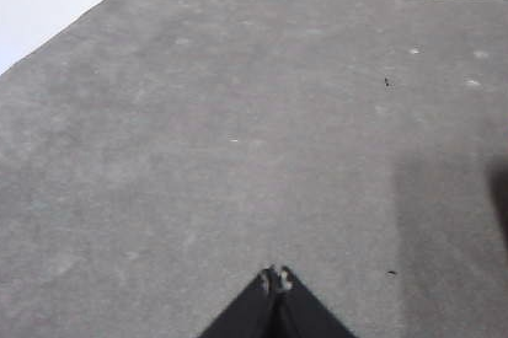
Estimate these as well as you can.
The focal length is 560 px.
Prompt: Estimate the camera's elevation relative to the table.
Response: 214mm

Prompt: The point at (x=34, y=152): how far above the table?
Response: 0mm

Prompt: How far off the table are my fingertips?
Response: 117mm

